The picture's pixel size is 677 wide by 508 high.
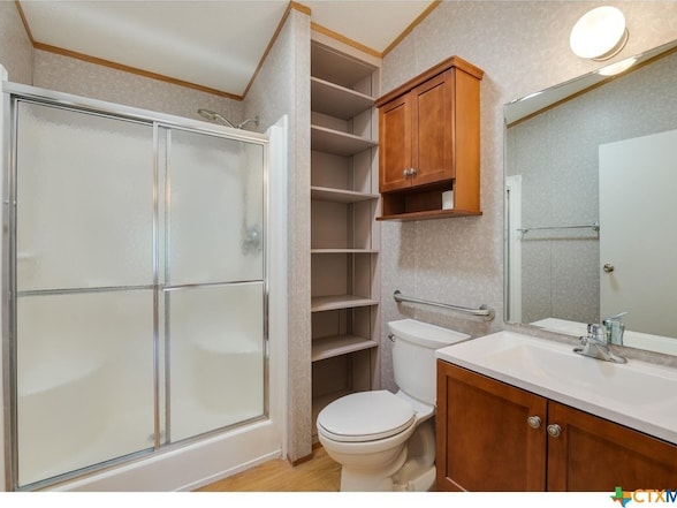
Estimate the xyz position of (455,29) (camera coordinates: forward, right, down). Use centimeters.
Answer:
(158, 63, -121)

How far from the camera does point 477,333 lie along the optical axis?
1500 millimetres

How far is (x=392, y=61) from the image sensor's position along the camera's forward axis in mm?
2004

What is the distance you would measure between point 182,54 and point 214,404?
7.45 feet

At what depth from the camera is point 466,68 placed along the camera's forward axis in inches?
55.5

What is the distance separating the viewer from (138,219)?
150 centimetres

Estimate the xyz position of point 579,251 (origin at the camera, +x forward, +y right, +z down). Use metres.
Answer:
(1.19, 0.99, -0.01)

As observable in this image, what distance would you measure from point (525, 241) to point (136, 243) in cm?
186

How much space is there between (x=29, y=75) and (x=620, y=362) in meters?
3.29

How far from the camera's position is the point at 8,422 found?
1.28m

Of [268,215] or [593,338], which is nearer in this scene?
[593,338]

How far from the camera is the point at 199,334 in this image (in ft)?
5.44

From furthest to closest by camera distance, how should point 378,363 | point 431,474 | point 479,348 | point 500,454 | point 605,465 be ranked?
point 378,363 > point 431,474 > point 479,348 > point 500,454 > point 605,465

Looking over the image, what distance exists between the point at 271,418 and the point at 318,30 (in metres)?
2.34

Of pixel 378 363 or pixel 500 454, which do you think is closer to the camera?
pixel 500 454

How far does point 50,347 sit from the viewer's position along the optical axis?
1361 mm

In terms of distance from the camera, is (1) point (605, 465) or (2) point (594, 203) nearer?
(1) point (605, 465)

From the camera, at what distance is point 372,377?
2.13m

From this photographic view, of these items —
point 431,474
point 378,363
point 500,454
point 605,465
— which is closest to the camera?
point 605,465

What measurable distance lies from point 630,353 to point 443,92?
1305 mm

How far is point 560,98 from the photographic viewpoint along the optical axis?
1214mm

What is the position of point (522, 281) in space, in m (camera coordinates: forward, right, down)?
(1.35, 0.85, 0.13)

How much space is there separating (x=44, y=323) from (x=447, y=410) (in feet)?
5.76
